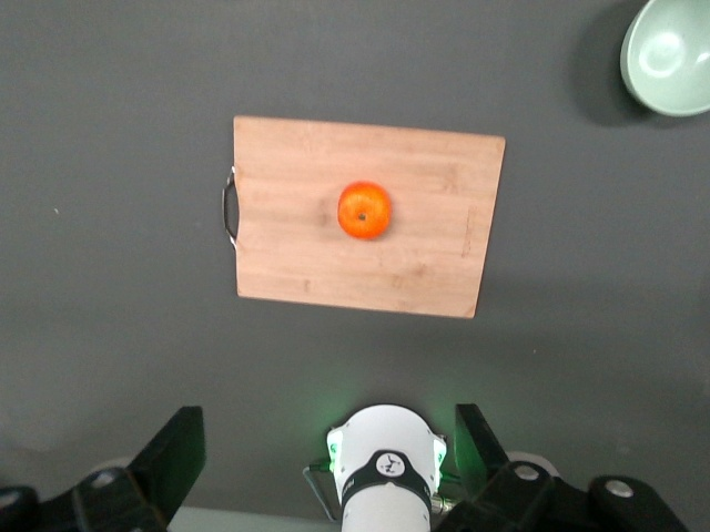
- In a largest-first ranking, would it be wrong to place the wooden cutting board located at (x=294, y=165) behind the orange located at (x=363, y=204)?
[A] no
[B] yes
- B
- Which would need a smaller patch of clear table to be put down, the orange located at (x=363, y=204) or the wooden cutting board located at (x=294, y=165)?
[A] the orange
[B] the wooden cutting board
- A
